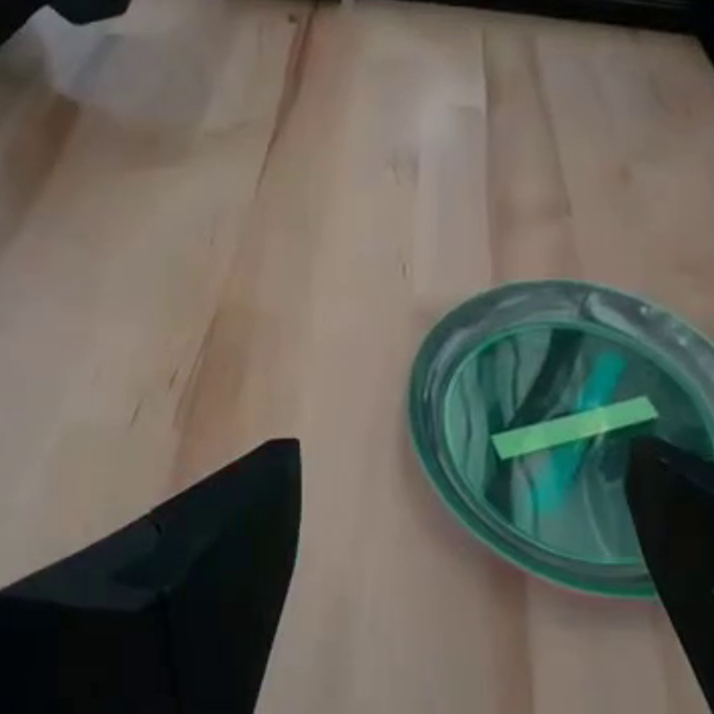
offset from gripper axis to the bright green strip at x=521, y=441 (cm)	right: 3.6, then down: 7.7
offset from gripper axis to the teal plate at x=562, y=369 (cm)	right: 6.0, then down: 5.8
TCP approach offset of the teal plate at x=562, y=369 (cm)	20.1
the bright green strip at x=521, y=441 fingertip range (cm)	18.3
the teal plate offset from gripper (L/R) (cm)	right: 6.0
